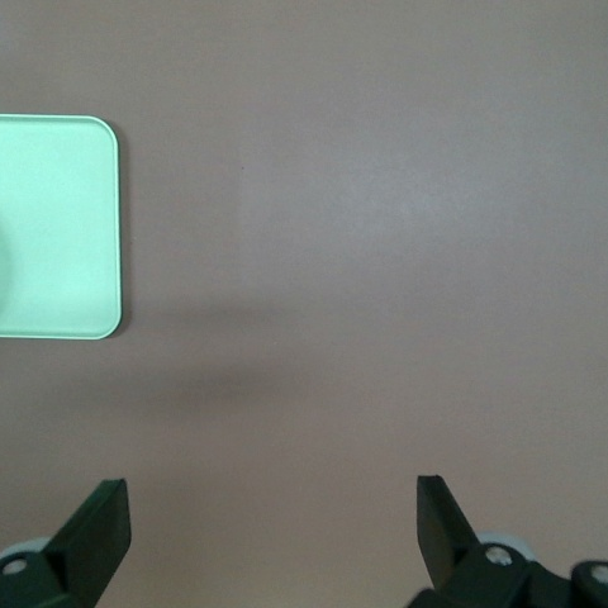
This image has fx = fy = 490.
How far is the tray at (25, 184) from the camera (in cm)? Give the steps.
Real span: about 26.5 cm
Opposite edges: (9, 115), (9, 336)
Span in pixels = 336 - 115 = 221 px
Distance = focal length * real span / span in pixels = 490 * 26.5 / 221 = 58.8 cm
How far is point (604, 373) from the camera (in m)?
0.612
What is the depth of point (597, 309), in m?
0.603
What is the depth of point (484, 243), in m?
0.594
